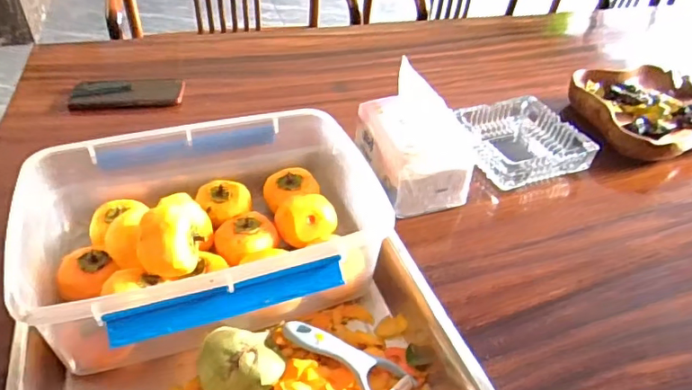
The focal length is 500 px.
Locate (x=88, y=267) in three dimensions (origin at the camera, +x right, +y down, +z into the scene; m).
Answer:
(-0.232, 0.065, 0.452)

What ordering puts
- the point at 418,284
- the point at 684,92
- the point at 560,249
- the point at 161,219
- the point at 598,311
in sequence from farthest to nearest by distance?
1. the point at 684,92
2. the point at 560,249
3. the point at 598,311
4. the point at 418,284
5. the point at 161,219

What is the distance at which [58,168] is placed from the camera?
19.07 inches

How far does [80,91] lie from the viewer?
78.5cm

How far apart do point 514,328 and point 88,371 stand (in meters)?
0.38

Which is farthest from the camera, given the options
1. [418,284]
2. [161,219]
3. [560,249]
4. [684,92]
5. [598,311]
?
[684,92]

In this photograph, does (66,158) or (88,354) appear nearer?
(88,354)

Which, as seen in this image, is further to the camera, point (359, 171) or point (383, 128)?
point (383, 128)

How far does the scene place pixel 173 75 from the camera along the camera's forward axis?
842mm

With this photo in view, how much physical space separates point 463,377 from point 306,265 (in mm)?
156

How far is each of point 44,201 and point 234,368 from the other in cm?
25.0

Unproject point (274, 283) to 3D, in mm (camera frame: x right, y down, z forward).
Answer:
(-58, 72, 412)

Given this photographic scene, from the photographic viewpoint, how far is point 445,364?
42.6cm

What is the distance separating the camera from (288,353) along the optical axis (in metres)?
0.45

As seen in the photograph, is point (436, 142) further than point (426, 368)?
Yes

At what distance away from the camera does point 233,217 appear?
518 mm

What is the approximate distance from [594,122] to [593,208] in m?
0.19

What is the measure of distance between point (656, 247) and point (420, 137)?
12.04 inches

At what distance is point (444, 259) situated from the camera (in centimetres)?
55.8

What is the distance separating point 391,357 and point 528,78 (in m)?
0.69

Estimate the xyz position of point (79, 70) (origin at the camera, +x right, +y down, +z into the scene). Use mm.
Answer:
(-441, -206, 831)

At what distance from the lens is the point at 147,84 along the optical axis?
817 mm

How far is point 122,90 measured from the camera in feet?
2.62
